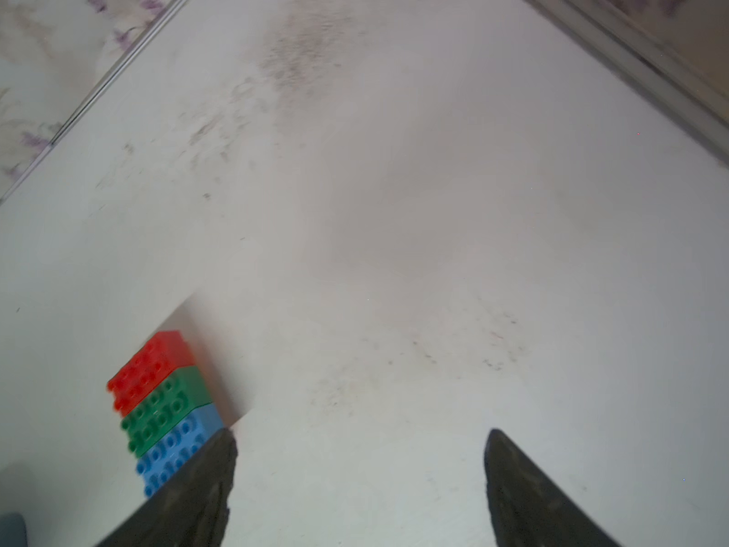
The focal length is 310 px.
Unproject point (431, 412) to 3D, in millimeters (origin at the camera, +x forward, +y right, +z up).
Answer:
(212, 45, -88)

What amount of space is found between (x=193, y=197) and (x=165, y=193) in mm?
39

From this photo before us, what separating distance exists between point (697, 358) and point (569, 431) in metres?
0.08

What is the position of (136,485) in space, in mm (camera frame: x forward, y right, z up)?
(264, -204, -176)

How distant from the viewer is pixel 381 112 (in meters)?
0.26

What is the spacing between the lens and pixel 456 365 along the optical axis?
0.21 meters

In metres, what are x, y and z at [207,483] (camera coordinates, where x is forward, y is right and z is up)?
(0.082, -0.043, -0.053)

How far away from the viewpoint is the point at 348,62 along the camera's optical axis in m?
0.28

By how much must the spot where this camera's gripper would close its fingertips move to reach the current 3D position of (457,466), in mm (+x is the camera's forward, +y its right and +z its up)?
(108, 63, -67)

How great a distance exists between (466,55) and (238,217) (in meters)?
0.23

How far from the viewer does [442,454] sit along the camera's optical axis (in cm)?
20.7

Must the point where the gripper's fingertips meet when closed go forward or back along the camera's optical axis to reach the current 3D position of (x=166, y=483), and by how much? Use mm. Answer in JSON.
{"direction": "back", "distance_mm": 23}

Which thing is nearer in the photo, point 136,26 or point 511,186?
point 511,186

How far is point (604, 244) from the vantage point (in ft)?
0.66

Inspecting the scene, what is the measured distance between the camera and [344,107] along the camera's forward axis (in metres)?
0.27

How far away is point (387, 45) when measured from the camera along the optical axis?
26.7 cm

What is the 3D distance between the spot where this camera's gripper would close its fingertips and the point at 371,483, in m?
0.15

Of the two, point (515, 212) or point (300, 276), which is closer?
point (515, 212)

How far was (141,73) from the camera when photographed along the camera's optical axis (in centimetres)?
35.0

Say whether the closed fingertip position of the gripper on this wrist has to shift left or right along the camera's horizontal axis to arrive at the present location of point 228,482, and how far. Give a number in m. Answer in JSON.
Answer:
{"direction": "left", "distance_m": 0.039}

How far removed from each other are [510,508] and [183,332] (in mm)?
282

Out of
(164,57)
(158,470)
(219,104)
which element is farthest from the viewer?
(164,57)

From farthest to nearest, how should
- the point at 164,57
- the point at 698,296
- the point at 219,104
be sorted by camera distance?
the point at 164,57
the point at 219,104
the point at 698,296

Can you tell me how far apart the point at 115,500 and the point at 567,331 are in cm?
39.2

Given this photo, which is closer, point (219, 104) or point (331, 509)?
point (331, 509)

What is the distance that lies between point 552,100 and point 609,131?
42mm

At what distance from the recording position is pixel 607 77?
0.22m
